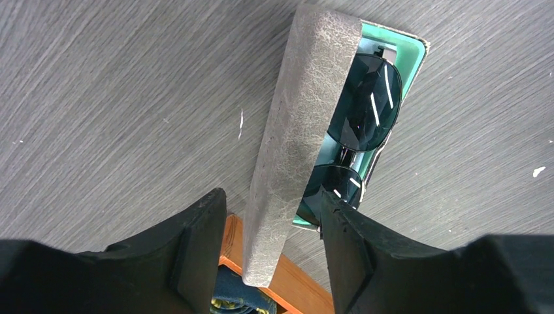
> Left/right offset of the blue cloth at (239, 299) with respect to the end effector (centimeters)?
left by 2.6 cm
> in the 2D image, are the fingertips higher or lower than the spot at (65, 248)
higher
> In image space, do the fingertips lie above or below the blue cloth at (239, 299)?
above
